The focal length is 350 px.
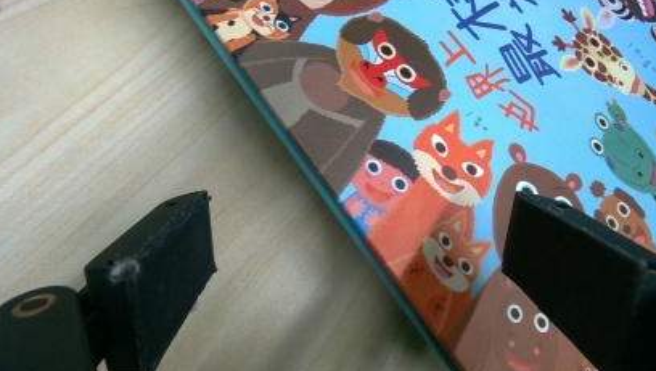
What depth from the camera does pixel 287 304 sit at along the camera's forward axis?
0.400 feet

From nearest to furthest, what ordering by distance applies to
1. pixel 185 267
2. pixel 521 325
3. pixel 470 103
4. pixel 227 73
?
pixel 185 267
pixel 521 325
pixel 470 103
pixel 227 73

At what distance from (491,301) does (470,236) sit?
0.060 ft

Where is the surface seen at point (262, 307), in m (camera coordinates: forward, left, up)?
(0.119, 0.022, -0.042)

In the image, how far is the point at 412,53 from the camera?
120 mm

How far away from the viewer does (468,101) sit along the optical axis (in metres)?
0.12

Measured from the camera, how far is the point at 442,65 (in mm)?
124

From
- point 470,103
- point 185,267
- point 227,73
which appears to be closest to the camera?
point 185,267

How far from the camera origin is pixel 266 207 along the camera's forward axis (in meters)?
0.13

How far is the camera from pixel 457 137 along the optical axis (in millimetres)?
113

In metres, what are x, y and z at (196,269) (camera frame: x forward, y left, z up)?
(0.082, 0.031, -0.020)

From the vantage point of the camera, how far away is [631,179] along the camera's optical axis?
0.14 m

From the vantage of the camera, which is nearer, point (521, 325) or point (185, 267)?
point (185, 267)

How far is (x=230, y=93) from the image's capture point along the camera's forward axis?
13.9cm

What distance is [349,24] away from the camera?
0.374 ft

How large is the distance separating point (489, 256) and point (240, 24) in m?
0.10

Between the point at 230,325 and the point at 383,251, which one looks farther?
the point at 230,325

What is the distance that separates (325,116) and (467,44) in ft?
0.24

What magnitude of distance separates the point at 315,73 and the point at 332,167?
3.0cm

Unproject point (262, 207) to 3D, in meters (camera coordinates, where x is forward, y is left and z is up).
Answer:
(0.130, 0.024, -0.008)

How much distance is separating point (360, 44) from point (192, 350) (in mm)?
111

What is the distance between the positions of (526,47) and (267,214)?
0.13 metres

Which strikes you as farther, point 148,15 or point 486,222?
point 148,15
